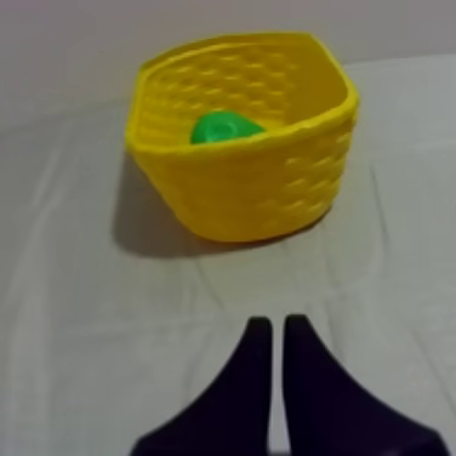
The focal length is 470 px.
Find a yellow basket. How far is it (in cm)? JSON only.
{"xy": [252, 182], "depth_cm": 35.3}
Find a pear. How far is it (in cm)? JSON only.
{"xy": [224, 127], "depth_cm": 45.3}
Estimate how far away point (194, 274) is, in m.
0.395
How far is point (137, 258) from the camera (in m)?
0.416
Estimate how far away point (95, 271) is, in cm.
40.9
